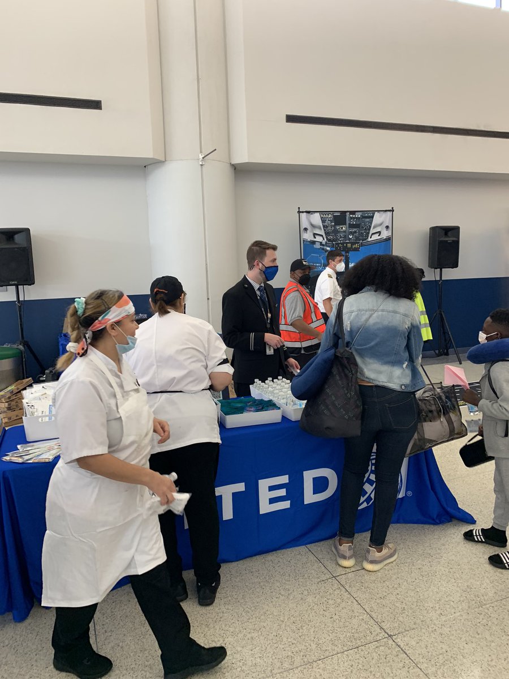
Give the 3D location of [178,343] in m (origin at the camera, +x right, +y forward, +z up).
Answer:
(-0.30, 1.96, -0.02)

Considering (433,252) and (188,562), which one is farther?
(433,252)

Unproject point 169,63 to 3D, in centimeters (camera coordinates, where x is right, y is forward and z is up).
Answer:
(-91, 540, 299)

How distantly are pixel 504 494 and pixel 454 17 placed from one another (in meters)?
6.61

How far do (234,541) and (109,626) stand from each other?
0.67 metres

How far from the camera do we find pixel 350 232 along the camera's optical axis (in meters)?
6.59

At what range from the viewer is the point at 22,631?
2.03 m

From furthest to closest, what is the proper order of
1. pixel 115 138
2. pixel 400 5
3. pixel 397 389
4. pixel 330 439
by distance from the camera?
pixel 400 5, pixel 115 138, pixel 330 439, pixel 397 389

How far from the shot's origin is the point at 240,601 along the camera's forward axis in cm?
219

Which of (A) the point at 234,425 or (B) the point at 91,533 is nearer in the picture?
(B) the point at 91,533

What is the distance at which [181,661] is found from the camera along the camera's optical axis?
1686 mm

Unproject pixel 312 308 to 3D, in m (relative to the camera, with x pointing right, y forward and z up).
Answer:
(0.48, 4.10, 0.25)

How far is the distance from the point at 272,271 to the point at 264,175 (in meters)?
3.49

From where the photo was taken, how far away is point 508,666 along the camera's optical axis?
70.8 inches

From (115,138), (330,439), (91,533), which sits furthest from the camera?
(115,138)

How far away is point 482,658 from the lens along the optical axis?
1.83 meters

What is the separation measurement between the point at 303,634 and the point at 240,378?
5.38 ft

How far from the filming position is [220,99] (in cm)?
560

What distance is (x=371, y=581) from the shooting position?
2311 mm

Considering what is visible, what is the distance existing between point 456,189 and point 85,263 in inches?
213

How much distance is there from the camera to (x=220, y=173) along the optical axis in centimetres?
569

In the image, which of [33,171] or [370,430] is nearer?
[370,430]

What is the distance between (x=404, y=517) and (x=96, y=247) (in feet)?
14.7
